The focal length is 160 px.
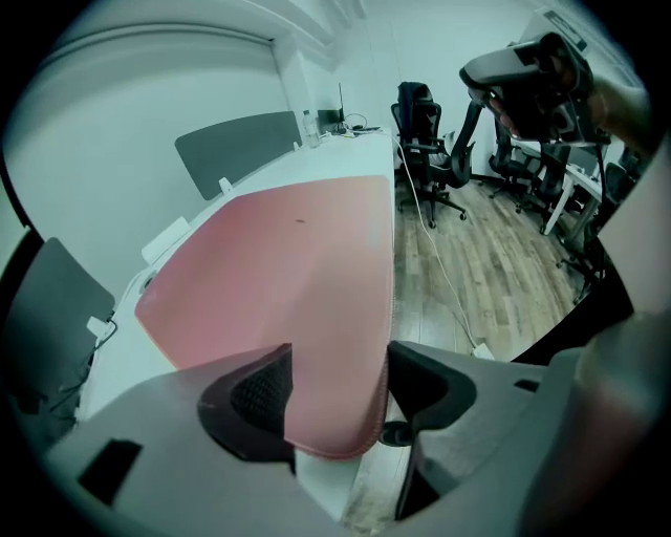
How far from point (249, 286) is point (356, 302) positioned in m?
0.119

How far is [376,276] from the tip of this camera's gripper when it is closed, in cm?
6.2

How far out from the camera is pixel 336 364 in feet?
0.320

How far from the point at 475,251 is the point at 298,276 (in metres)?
1.450

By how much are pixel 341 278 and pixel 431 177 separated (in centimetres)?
144.0

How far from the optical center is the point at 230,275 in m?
0.179

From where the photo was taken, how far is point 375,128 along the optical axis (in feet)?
3.912

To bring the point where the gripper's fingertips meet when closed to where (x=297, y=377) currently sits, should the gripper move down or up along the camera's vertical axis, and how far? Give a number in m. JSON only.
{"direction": "down", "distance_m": 0.023}

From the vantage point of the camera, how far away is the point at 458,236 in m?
1.162

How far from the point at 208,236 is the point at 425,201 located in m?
1.903

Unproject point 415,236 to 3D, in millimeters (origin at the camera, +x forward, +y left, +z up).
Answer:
(1250, -668, 254)

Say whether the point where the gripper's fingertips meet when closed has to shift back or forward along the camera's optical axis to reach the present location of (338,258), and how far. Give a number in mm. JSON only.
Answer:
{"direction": "forward", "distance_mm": 55}

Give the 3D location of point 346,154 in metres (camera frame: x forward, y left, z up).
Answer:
(0.502, -0.035, 0.404)

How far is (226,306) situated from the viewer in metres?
0.150

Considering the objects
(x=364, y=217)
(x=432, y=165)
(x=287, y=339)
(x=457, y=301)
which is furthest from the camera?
(x=432, y=165)

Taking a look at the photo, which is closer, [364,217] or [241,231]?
[364,217]

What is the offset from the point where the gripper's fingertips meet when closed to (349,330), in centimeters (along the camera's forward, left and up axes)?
(0.4, -0.2, 0.5)

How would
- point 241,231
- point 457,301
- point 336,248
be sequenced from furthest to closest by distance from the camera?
point 457,301, point 241,231, point 336,248

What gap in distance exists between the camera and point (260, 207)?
0.989 feet

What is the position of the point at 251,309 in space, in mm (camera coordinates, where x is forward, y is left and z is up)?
(143, 84, -43)

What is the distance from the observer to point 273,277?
0.165m

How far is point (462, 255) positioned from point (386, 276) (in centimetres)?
129.1

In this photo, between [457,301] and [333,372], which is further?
[457,301]

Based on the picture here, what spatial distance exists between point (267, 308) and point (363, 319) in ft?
0.289

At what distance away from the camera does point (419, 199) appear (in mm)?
1535

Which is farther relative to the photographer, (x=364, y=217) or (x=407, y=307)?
(x=407, y=307)

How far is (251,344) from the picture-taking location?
0.390 ft
